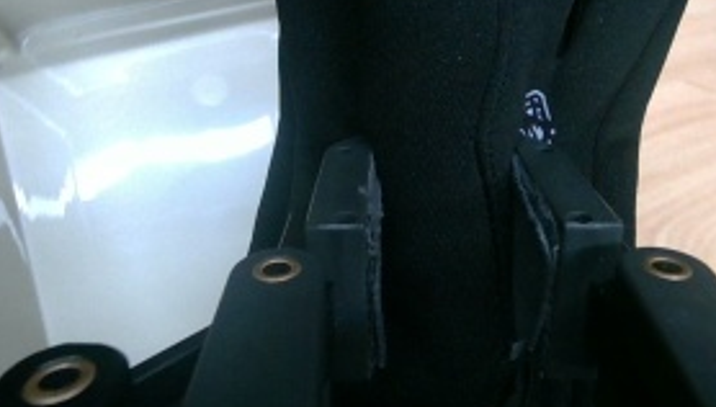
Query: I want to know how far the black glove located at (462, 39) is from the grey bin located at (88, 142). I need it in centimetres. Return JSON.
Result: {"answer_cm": 20.5}
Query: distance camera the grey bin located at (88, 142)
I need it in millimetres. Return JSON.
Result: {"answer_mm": 248}
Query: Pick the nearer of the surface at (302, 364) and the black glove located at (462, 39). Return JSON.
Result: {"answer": "surface at (302, 364)"}
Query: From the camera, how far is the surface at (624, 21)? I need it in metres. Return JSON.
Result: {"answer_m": 0.100}
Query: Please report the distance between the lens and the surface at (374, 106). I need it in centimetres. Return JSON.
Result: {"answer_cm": 9.8}
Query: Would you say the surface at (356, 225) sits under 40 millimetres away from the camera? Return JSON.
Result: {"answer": false}
